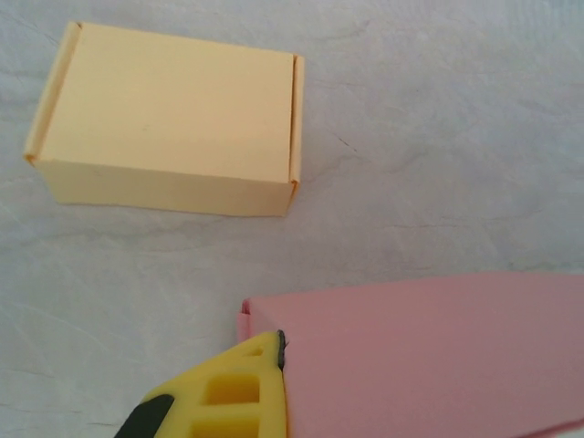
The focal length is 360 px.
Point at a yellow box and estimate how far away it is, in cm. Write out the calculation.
Pixel: (169, 109)
Edges: (38, 110), (302, 130)
Span in pixels = sqrt((302 - 38)^2 + (130 - 110)^2) = 265 px
Physical span: about 15.2 cm
Distance = focal length * physical span / span in pixels = 360 * 15.2 / 265 = 20.6 cm
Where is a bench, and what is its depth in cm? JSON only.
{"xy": [438, 137], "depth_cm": 29.5}
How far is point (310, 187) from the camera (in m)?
0.26
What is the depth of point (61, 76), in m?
0.21
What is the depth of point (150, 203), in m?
0.23
